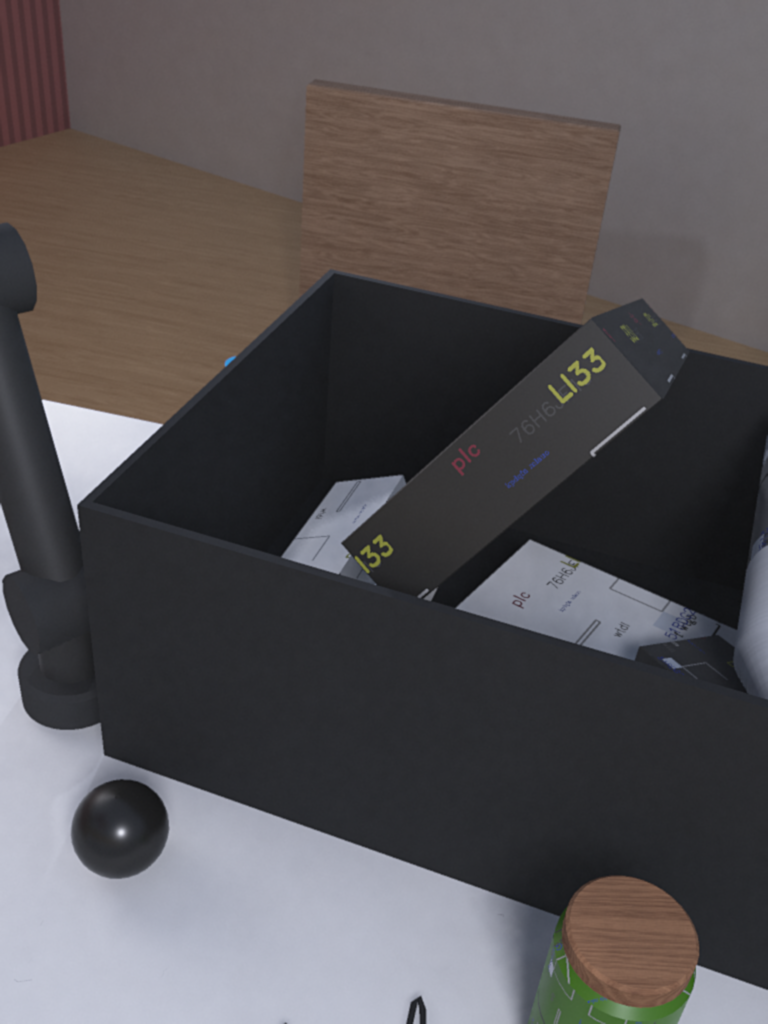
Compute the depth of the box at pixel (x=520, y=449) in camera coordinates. 605 millimetres, roughly.
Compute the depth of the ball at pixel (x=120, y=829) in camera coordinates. 656 millimetres, roughly.
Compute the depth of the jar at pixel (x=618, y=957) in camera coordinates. 532 millimetres, roughly.
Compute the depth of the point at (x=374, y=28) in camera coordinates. 3696 millimetres, roughly.
